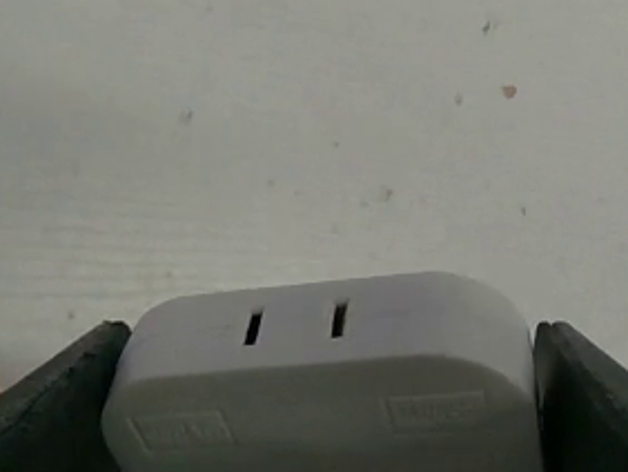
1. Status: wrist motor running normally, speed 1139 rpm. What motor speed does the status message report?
1139 rpm
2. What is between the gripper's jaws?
A pale, rounded electrical device with two narrow slots is between the jaws.
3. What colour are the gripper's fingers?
The gripper's fingers are dark grey or black.
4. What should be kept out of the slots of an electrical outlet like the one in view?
Metal objects and water.
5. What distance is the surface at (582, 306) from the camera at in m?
0.33 metres
